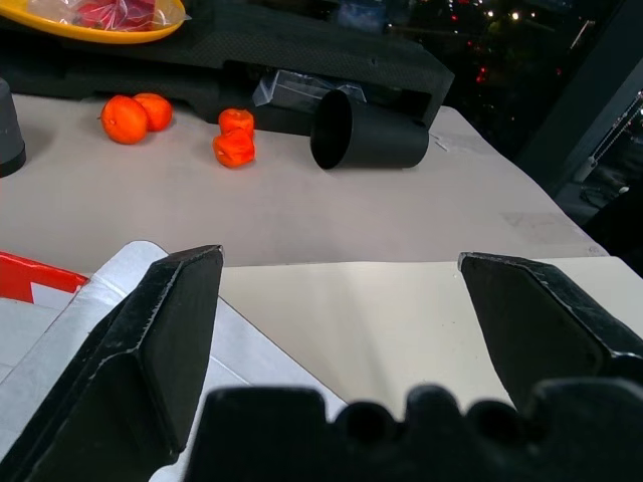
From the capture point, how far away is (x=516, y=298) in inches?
3.13

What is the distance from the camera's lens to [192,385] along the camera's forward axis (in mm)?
74

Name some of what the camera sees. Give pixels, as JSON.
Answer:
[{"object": "black cylinder", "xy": [366, 130]}]

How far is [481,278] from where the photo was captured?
0.311 ft

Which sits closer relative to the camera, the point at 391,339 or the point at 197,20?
the point at 391,339

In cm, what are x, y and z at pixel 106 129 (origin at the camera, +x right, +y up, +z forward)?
(-17.1, 9.1, 32.0)

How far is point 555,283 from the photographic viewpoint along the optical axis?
0.238ft

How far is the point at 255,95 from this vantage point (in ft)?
1.316

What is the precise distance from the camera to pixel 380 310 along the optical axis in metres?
0.268

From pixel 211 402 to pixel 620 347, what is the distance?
60 millimetres

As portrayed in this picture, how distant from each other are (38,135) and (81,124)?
0.123 ft

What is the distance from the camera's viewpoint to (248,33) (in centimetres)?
36.2

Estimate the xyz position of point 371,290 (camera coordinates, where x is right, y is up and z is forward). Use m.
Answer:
(0.038, -0.036, 0.281)

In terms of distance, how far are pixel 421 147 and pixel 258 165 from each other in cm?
18.6

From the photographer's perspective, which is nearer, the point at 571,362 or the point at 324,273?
the point at 571,362

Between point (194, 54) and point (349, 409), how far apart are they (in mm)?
367

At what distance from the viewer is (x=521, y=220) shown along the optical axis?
1.451 ft

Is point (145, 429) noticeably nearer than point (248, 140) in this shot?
Yes
